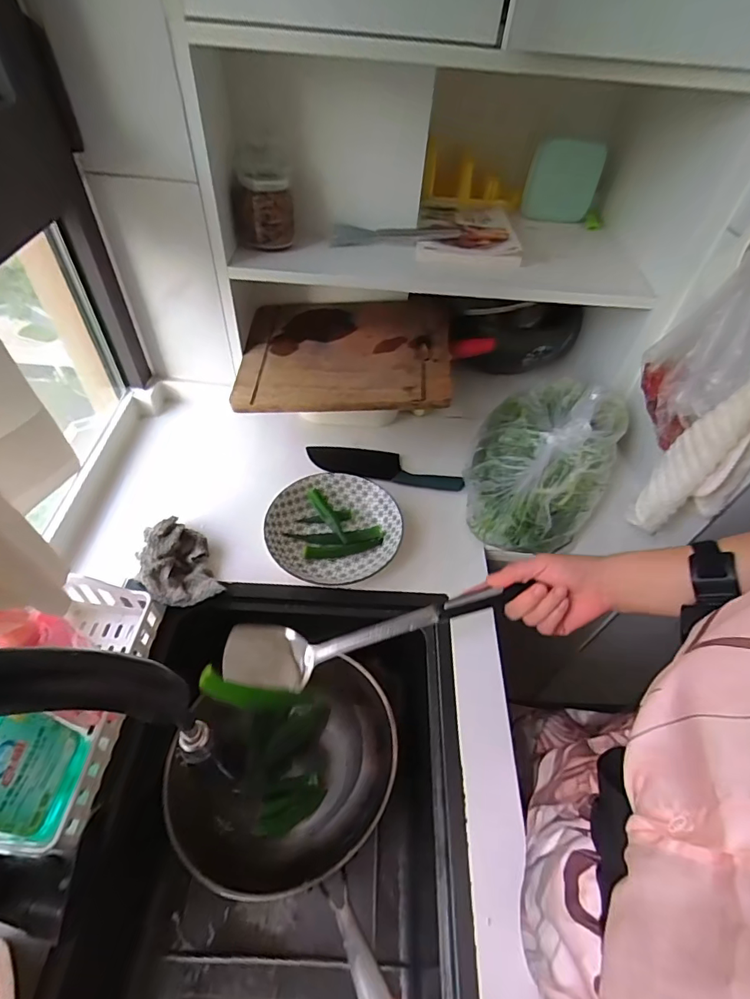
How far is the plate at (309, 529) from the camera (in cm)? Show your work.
Edges: (262, 529), (403, 529)
True size ≈ 21.6 cm
Apparent size = 403 - 262 = 141 px
Focal length ≈ 470 px
Distance from the camera = focal length × true size / apparent size = 470 × 21.6 / 141 = 72.0 cm
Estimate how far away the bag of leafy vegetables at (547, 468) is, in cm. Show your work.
Edges: (548, 383), (548, 552)
True size ≈ 27.5 cm
Apparent size = 552 - 383 = 169 px
Distance from the camera = focal length × true size / apparent size = 470 × 27.5 / 169 = 76.5 cm
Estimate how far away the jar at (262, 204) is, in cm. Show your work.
Edges: (259, 145), (265, 252)
True size ≈ 16.5 cm
Apparent size = √((265 - 259)² + (252 - 145)²) = 107 px
Distance from the camera = focal length × true size / apparent size = 470 × 16.5 / 107 = 72.5 cm
